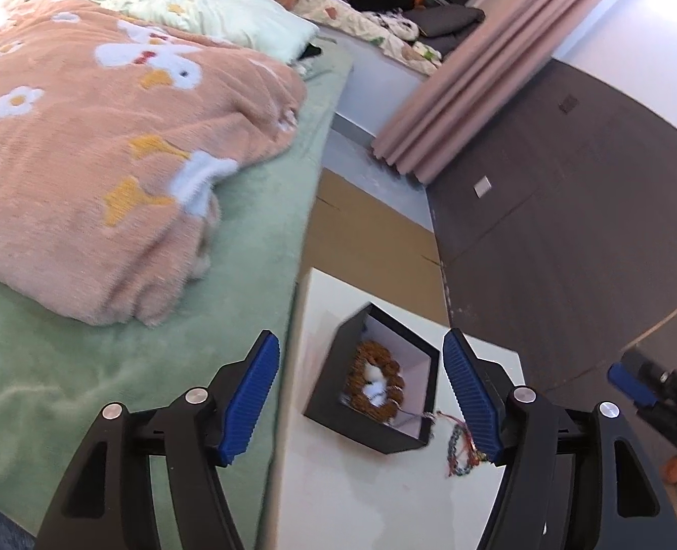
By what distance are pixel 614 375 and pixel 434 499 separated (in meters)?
0.23

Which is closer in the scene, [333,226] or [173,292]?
[173,292]

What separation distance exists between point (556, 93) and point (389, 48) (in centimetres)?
89.4

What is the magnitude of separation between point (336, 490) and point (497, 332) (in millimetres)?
952

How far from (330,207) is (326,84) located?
53.4cm

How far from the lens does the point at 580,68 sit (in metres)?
0.96

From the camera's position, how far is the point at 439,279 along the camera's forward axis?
138.7 centimetres

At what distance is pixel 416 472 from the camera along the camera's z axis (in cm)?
28.7

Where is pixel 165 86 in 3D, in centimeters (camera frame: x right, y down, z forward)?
(-21.2, -21.9, 27.9)

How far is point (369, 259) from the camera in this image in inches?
47.02

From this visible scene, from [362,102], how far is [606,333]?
5.273ft

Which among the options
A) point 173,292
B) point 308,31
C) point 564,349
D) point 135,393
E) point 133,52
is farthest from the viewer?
point 564,349

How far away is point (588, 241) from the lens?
0.77 m

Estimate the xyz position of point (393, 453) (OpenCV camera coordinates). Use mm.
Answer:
(55, 191, 289)

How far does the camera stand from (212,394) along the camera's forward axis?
0.254 feet

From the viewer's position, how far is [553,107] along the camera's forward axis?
105.3 centimetres

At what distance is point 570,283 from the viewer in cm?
79.0

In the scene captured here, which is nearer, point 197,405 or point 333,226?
point 197,405

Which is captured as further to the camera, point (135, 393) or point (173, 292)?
point (173, 292)

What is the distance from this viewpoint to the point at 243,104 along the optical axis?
392mm

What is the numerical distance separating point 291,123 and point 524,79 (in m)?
1.48

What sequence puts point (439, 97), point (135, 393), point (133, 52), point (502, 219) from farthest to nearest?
point (439, 97)
point (502, 219)
point (133, 52)
point (135, 393)

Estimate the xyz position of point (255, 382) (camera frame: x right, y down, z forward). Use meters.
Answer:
(-0.027, 0.034, 0.093)
